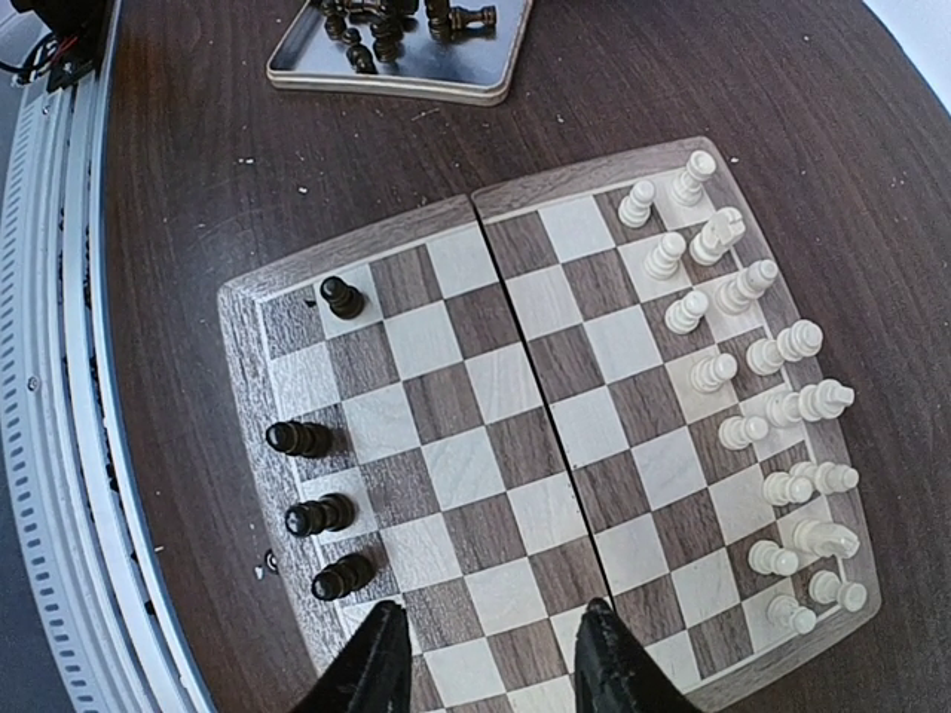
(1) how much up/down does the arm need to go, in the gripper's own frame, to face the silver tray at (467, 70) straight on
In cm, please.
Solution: 13.7 centimetres up.
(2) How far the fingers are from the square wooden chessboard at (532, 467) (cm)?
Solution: 12.6 centimetres.
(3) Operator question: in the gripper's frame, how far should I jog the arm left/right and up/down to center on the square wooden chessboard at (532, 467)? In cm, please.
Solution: 1.9 centimetres right and 4.5 centimetres down.
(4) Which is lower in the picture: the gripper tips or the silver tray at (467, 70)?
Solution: The gripper tips.
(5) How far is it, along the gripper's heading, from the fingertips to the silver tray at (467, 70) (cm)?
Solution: 27.9 centimetres.
